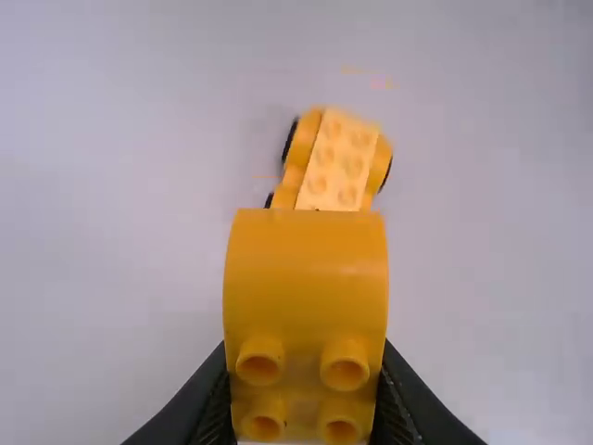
- depth of pixel (156, 294)
Use millimetres. Roughly is fine. Number only.
= 192
- how far the block at (306, 279) from pixel (298, 189)
Use millimetres. Roughly is fine. Number only.
= 116
- Check whether the distance from the camera to the block at (306, 279) is below 100 millimeters.
= Yep
- Please estimate how far pixel (16, 223) lies from pixel (123, 363). Use millimetres. Roughly is fine. Number only.
= 92
- Pixel (423, 273) vs pixel (298, 189): is the first one nearer the camera?
= Nope
